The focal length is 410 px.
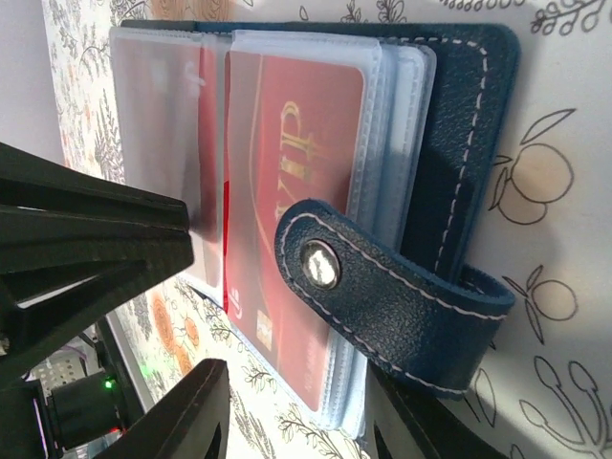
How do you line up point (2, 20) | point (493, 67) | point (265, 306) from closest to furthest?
point (493, 67), point (265, 306), point (2, 20)

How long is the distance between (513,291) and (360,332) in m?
0.028

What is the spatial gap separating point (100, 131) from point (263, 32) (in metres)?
0.251

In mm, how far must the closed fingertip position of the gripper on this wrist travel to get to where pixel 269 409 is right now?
78

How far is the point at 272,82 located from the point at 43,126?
539 millimetres

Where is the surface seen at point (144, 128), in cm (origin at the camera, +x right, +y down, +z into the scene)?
(-6.6, -4.1, 16.7)

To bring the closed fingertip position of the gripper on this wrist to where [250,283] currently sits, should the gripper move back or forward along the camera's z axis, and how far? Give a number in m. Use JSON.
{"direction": "forward", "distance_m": 0.029}

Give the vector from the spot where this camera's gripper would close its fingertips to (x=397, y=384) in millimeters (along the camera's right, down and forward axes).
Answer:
(18, -6, -19)

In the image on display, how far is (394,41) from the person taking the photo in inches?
3.07

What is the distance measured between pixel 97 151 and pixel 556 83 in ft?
1.144

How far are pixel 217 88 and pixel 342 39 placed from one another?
0.165 ft

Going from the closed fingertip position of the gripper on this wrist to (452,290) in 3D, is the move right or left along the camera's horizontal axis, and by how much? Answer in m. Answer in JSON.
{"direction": "right", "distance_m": 0.024}

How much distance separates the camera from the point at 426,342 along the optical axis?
0.223ft

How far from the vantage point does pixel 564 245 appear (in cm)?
6.4

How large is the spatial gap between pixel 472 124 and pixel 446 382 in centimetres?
4.3

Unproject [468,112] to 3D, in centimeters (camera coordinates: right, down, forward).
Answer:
(2.6, -1.9, 6.7)

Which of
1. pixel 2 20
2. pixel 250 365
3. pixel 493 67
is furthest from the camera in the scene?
pixel 2 20

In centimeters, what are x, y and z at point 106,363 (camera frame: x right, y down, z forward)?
(-21.4, 14.4, 43.1)

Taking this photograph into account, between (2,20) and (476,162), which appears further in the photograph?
(2,20)

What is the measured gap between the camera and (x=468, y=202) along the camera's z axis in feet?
0.231

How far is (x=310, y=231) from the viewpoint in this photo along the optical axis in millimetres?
78

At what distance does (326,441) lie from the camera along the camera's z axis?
0.131m

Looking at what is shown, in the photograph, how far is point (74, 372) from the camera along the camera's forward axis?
43.4 centimetres

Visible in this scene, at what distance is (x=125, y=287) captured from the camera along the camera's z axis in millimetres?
136

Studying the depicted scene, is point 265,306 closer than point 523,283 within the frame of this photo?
No

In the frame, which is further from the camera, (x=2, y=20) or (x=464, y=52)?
(x=2, y=20)

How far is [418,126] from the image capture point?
7.3cm
